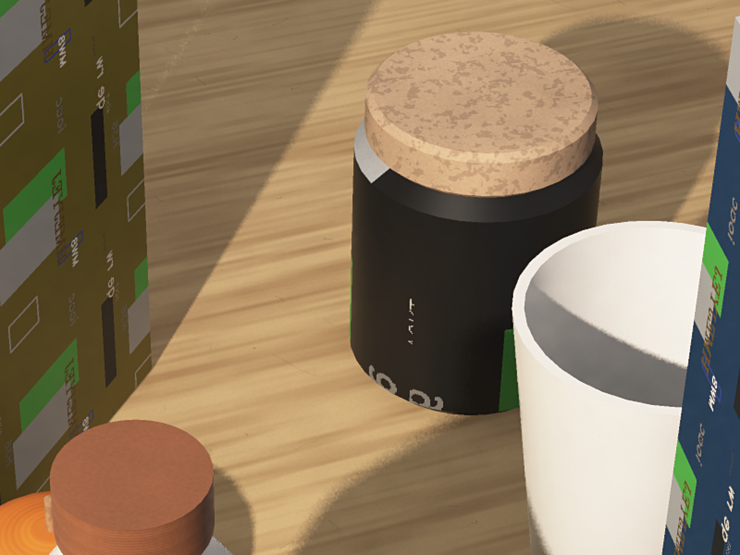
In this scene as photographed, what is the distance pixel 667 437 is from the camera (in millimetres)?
588

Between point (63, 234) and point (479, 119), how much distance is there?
12.0 cm

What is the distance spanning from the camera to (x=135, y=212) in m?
0.697

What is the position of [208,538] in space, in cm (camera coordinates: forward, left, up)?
(45.0, 3.0, -4.8)

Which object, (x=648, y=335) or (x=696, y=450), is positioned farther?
(x=648, y=335)

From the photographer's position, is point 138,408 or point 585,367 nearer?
point 585,367

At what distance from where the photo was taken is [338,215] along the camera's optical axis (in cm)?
80.5

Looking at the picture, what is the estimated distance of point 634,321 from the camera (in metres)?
0.656

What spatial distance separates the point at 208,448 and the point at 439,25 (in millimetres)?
247

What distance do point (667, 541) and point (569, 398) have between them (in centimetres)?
4.4

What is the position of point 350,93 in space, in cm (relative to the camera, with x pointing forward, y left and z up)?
(86.3, 0.7, 6.5)

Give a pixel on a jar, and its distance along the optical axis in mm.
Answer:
(462,209), 676 mm

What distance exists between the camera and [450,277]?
68.9cm

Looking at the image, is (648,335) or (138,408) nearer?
(648,335)

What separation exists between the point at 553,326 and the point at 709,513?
95mm

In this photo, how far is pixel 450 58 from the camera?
2.312 feet

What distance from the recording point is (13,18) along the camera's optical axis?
59.8 cm

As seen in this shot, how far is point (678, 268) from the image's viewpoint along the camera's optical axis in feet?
2.123
